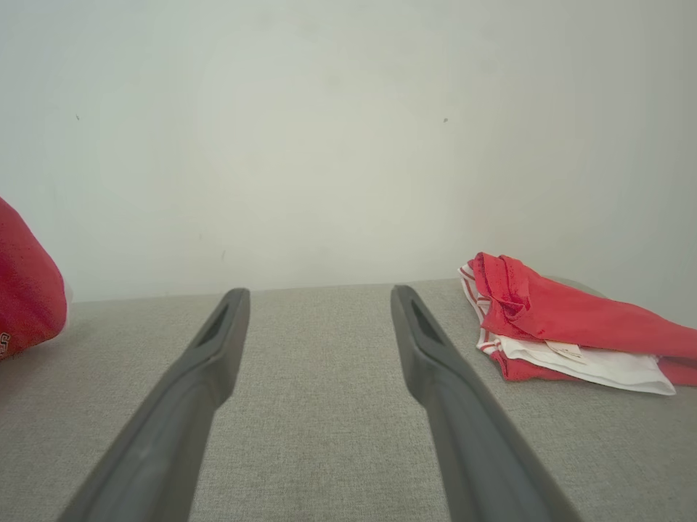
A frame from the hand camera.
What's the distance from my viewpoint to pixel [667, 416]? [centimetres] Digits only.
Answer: 25.7
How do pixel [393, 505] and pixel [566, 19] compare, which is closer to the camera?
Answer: pixel [393, 505]
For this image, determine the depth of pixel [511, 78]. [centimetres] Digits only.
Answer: 47.8
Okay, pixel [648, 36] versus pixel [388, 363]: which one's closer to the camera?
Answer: pixel [388, 363]
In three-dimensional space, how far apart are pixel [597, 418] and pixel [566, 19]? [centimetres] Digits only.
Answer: 47.9
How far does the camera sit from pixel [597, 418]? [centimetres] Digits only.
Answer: 25.5
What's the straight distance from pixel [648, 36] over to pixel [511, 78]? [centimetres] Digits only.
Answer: 17.6
